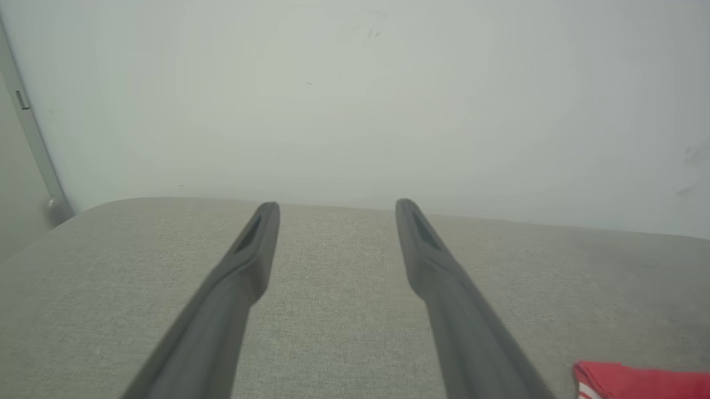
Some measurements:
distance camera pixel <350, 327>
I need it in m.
~0.261 metres
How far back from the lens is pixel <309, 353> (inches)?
~9.3 inches
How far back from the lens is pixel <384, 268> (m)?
~0.333 metres
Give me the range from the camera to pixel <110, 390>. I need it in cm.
~19.7 centimetres
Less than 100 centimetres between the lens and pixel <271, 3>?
yep
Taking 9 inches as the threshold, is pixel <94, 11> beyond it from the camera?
yep
